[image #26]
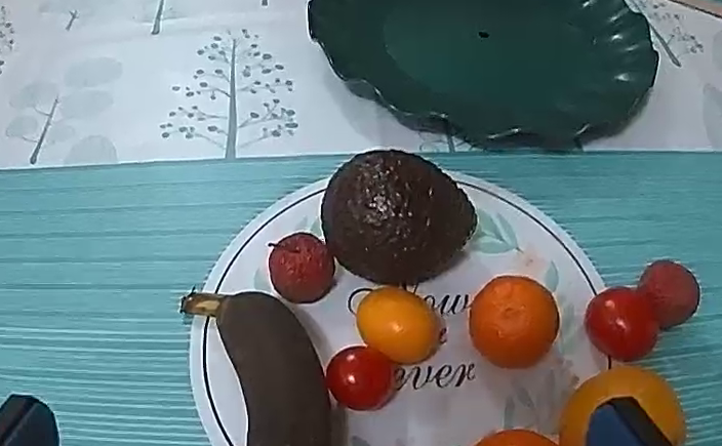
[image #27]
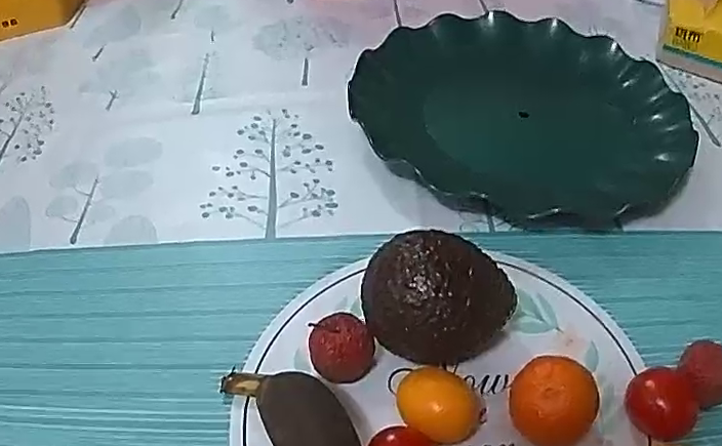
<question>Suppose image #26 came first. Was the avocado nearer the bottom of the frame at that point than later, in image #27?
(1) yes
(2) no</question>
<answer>2</answer>
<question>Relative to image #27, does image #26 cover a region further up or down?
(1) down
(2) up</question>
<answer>1</answer>
